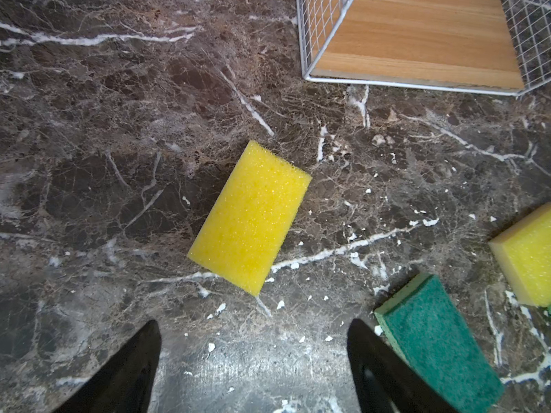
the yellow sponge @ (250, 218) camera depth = 20.4 cm.
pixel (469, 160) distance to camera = 30.7 cm.
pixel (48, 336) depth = 16.9 cm.
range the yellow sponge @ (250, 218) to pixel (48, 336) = 18.2 cm.
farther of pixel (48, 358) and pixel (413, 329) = Pixel (413, 329).
